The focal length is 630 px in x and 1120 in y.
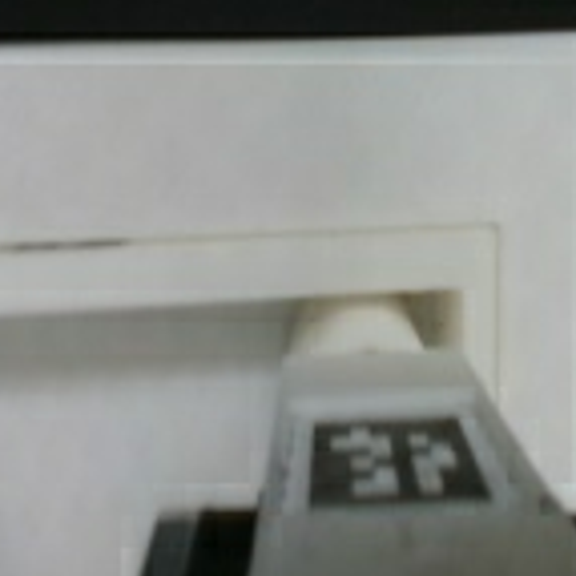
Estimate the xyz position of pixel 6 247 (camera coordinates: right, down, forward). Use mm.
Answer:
(-50, -4, 121)

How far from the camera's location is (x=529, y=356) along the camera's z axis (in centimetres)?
12.1

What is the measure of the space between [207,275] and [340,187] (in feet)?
0.09

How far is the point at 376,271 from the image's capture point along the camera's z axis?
0.12 m

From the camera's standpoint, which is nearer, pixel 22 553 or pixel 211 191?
pixel 211 191

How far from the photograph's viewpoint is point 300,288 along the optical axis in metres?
0.12

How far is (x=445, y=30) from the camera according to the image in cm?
14.2

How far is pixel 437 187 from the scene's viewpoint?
11.8cm

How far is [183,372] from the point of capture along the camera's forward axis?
15.1 centimetres

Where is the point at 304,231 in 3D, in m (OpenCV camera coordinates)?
(0.003, -0.006, 0.120)

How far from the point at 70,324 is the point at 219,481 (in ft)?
0.13

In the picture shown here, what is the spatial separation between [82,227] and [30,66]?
1.8 centimetres

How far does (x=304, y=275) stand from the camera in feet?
0.40

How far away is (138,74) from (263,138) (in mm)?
23

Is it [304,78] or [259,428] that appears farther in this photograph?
[259,428]

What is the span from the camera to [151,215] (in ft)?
0.39

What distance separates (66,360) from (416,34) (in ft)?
0.29

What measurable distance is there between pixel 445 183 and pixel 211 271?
45 millimetres

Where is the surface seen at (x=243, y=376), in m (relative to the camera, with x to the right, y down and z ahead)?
(-0.010, 0.012, 0.151)

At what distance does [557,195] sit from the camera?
11.8 centimetres

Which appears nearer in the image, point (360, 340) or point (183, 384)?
point (360, 340)
